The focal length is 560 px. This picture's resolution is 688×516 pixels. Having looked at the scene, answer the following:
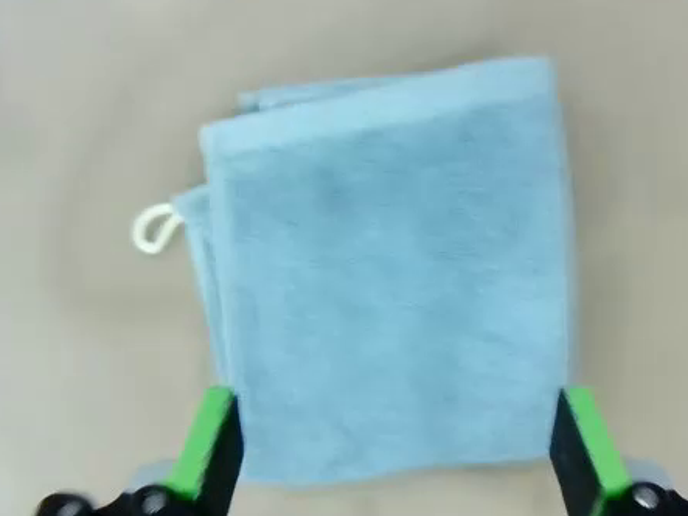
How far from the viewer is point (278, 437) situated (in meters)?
0.290

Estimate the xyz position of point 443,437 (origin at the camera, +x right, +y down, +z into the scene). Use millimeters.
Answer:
(49, 91, 272)

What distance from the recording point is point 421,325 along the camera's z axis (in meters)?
0.267

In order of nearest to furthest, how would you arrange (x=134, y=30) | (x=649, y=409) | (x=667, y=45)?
(x=667, y=45), (x=649, y=409), (x=134, y=30)

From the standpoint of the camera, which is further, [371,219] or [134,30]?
[134,30]

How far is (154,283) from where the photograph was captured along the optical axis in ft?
0.998

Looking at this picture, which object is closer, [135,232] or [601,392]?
[601,392]

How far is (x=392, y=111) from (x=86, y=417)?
26.4 centimetres

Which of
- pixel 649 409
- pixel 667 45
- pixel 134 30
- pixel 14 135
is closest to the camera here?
pixel 667 45

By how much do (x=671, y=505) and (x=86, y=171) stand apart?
0.319 m

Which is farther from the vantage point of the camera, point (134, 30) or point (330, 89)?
point (134, 30)

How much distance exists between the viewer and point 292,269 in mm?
276

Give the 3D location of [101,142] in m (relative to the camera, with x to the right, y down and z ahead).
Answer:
(-0.140, -0.065, 0.300)

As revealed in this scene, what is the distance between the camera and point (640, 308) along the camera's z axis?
0.256m

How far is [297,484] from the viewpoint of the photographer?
0.293 m

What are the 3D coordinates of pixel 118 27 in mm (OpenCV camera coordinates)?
(-132, -131, 290)

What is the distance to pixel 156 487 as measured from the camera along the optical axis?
11.1cm

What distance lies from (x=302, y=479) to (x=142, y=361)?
0.373ft

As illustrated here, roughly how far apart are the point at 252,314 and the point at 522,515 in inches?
7.28

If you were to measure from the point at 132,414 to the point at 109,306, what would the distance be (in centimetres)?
6.7

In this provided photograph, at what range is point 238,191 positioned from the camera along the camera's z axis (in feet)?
0.907

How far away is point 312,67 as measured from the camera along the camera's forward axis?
0.272 meters

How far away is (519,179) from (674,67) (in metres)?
0.104
